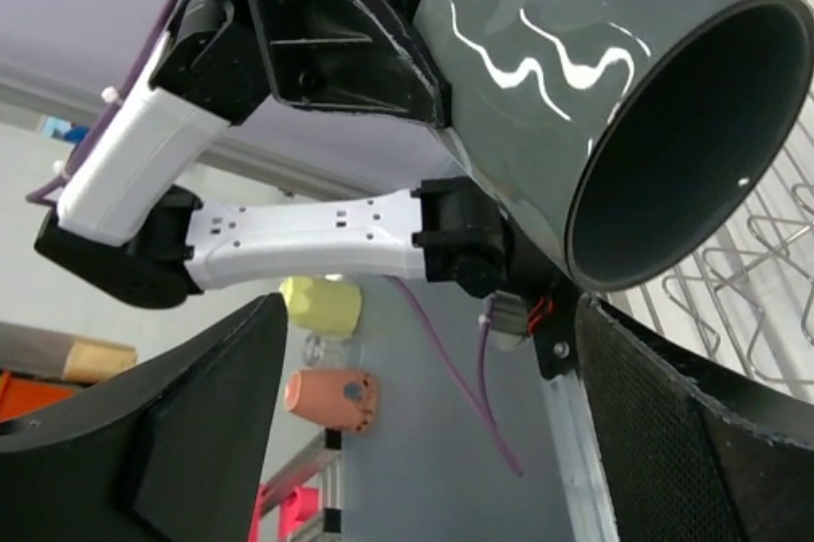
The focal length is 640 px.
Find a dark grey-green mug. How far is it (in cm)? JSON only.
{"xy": [631, 79], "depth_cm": 13.6}
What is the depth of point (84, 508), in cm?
6.1
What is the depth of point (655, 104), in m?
0.20
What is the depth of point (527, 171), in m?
0.16
